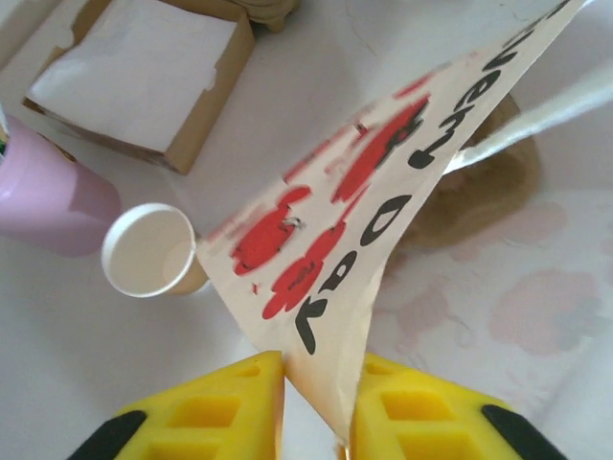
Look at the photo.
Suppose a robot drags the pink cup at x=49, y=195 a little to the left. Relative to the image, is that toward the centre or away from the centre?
away from the centre

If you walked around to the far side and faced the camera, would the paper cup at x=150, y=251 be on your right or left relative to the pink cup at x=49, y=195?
left

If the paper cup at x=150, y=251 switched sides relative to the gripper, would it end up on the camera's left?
no

